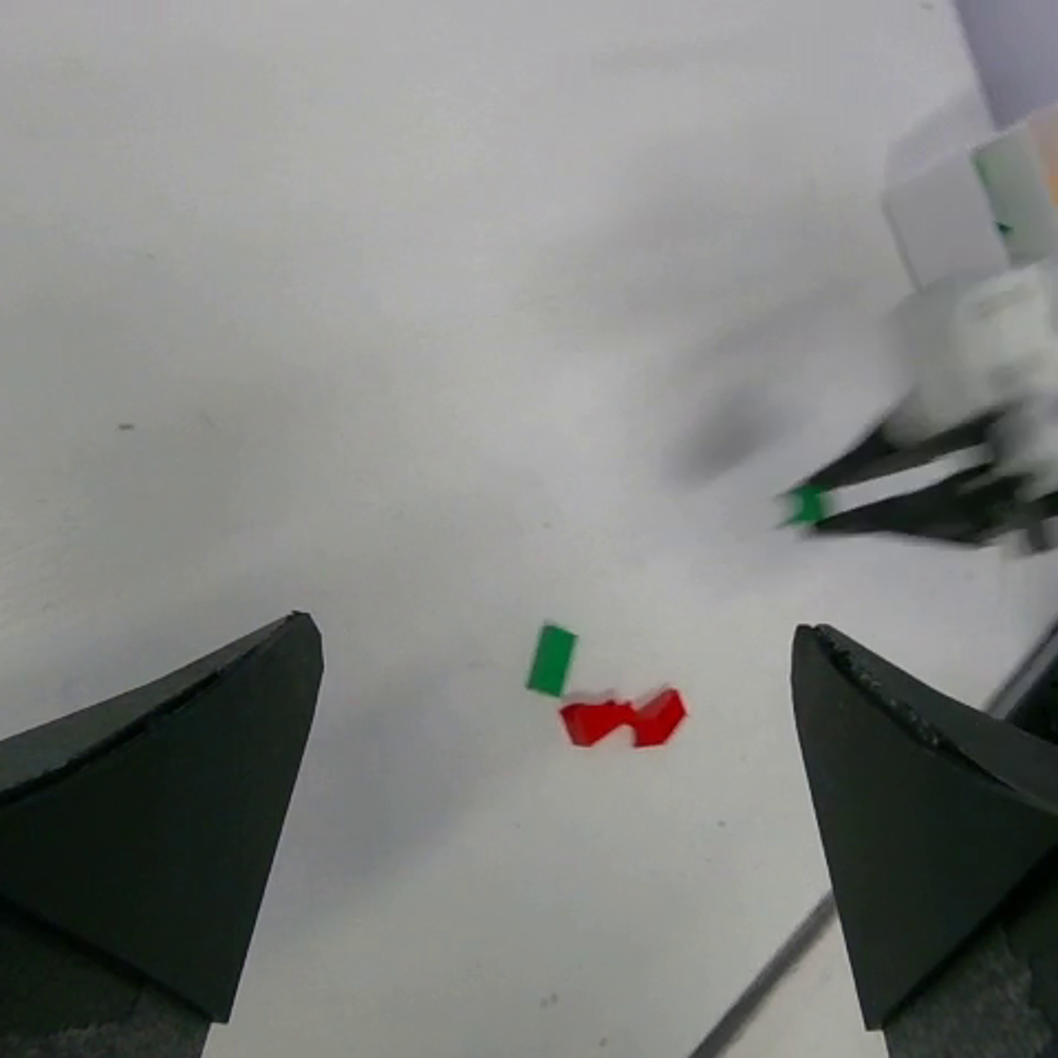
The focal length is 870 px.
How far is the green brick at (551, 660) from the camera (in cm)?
42.2
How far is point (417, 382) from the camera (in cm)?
39.3
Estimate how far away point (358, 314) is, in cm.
37.9
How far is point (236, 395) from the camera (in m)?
0.345
